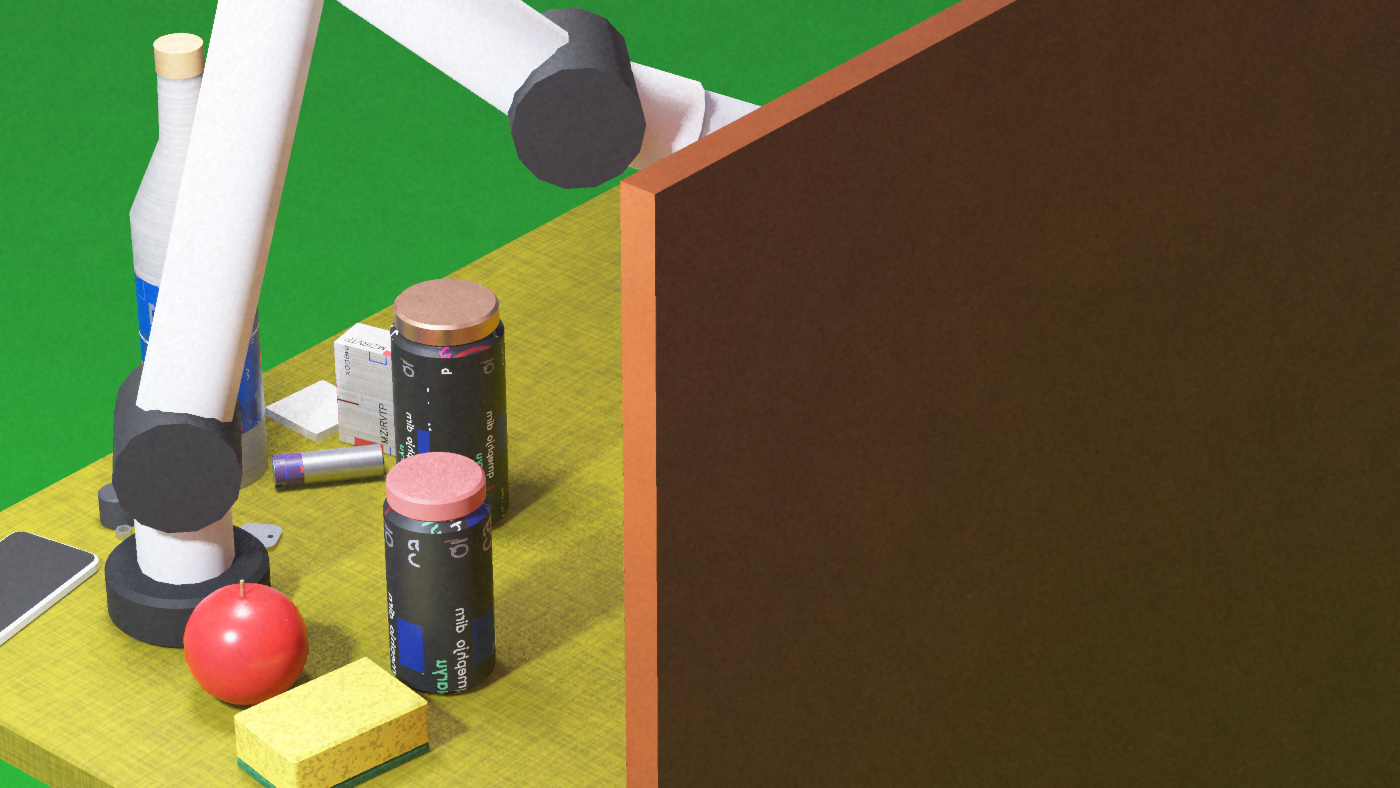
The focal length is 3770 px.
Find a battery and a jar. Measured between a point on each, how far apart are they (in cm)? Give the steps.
Battery: pixel (327, 465), depth ≈ 242.5 cm
Jar: pixel (452, 378), depth ≈ 231.7 cm
Difference across the image ≈ 10.4 cm
Depth difference = 242.5 − 231.7 = 10.8 cm
Total distance = √(difference across the image² + depth difference²) = √(10.4² + 10.8²) = 15.0 cm
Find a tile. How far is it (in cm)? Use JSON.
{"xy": [308, 411], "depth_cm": 250.5}
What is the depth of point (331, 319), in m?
3.995
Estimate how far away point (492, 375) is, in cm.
233.2
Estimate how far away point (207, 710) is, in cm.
221.4
